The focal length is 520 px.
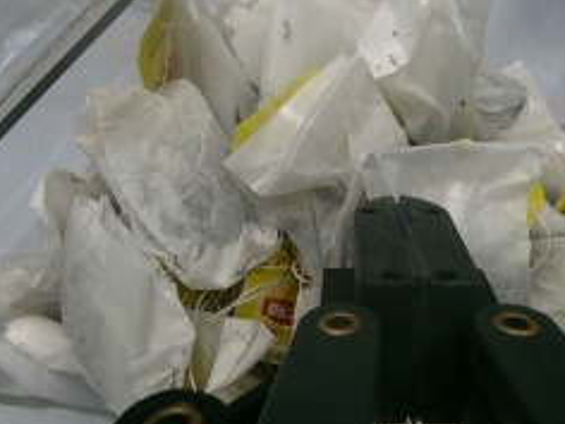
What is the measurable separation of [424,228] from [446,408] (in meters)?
0.03

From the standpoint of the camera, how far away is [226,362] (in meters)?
0.12

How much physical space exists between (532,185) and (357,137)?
1.71 inches

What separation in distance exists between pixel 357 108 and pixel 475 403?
0.07 metres

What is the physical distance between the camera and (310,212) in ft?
0.41

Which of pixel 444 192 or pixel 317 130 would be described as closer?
pixel 444 192

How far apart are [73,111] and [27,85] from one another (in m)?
0.03

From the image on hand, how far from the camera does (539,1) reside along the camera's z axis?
0.722ft

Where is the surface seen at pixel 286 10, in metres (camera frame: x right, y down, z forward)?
(0.001, -0.050, 0.129)

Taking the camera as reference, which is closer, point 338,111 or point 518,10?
point 338,111

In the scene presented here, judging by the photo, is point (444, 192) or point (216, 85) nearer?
point (444, 192)

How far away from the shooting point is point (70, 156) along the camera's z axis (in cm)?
22.4

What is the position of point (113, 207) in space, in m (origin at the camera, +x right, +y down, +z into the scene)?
(-0.043, -0.001, 0.139)

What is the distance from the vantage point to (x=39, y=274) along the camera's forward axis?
0.465 ft

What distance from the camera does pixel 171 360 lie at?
11.4 centimetres

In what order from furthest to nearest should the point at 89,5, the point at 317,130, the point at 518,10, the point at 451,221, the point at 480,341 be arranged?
the point at 89,5
the point at 518,10
the point at 317,130
the point at 451,221
the point at 480,341

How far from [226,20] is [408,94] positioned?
5.4 centimetres

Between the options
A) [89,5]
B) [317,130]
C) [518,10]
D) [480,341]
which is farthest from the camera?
[89,5]

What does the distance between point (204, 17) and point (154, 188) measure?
0.138 ft

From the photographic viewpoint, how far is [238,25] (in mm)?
138

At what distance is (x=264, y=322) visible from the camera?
121 mm

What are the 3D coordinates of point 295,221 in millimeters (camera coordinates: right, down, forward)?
(4, 2, 126)

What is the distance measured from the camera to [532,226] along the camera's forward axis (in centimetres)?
11.5
